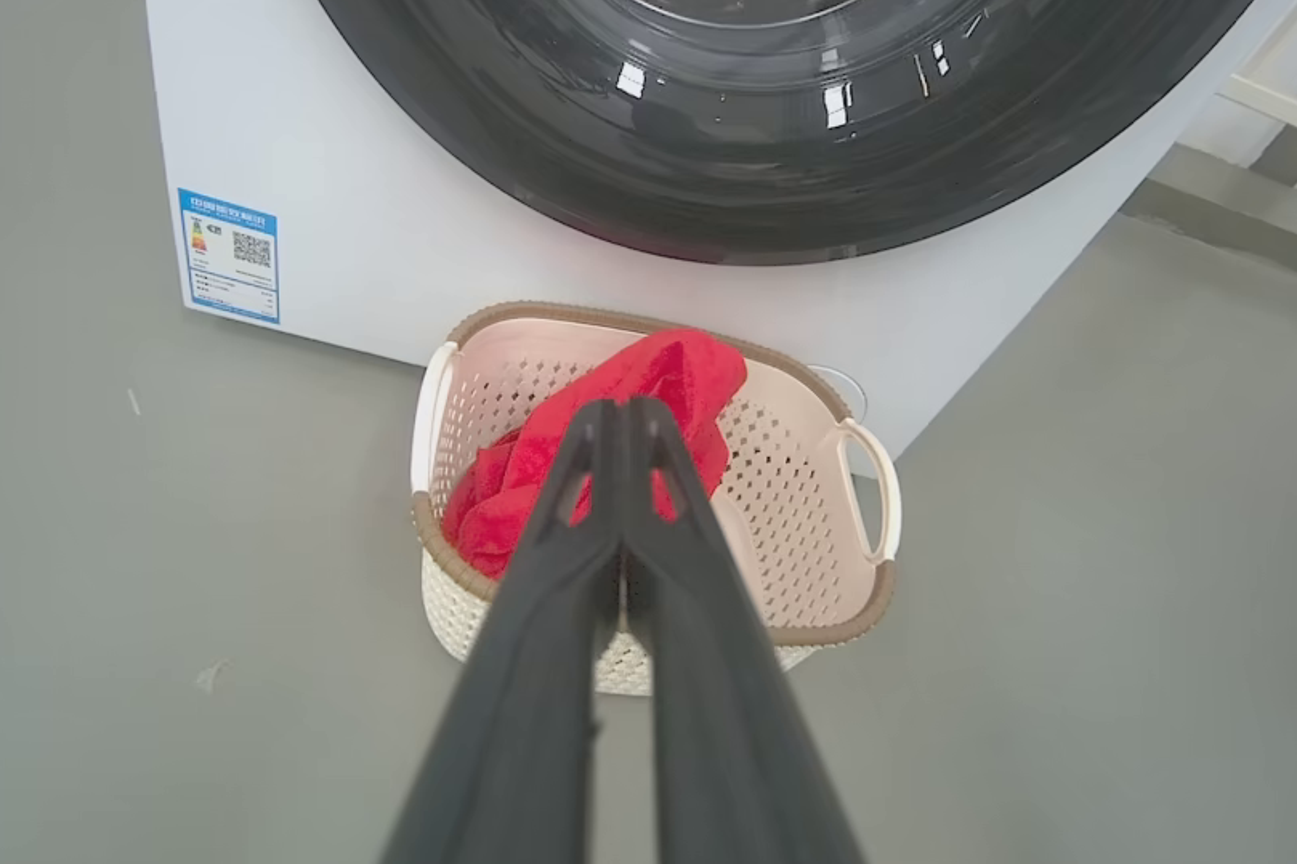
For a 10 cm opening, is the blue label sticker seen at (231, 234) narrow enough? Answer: yes
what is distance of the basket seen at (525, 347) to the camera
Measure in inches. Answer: roughly 22.3 in
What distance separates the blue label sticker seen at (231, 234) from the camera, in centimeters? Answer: roughly 56.3 cm
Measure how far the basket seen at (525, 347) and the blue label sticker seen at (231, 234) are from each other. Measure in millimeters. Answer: roughly 231 mm
